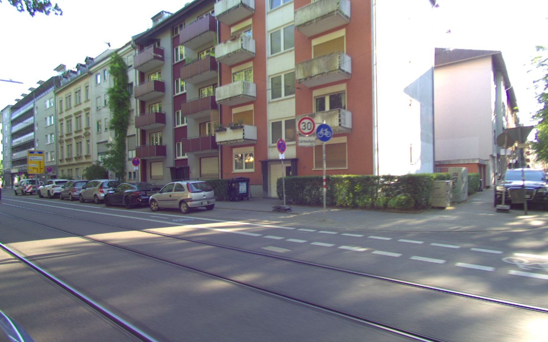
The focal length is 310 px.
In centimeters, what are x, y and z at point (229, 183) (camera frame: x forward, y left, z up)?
(1801, 259, -73)

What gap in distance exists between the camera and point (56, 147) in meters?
46.5

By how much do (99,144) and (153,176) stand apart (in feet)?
37.9

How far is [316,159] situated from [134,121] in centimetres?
2159

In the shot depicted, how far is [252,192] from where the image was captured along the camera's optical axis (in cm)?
2053

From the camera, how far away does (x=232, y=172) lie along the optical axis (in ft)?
71.4

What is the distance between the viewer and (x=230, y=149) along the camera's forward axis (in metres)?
21.8

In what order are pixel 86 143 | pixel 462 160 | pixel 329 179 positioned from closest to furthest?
pixel 329 179 < pixel 462 160 < pixel 86 143

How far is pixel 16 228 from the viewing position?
10.2m

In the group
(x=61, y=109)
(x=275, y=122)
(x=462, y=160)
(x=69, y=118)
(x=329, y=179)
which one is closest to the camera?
(x=329, y=179)

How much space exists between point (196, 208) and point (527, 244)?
1114 cm

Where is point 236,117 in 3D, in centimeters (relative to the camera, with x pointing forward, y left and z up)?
(2166, 263, 357)

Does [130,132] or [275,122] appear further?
[130,132]

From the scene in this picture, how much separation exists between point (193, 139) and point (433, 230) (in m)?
20.5

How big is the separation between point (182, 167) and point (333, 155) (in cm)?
1482

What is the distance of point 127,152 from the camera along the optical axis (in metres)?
31.9

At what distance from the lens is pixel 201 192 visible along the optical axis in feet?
46.4

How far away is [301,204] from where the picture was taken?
49.4 ft

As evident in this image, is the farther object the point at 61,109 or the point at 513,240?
the point at 61,109

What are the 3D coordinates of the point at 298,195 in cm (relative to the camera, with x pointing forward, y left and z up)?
(1466, -113, -114)

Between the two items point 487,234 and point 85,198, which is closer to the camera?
point 487,234

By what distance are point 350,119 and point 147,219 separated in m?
10.6

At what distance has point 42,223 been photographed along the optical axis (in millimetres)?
11767
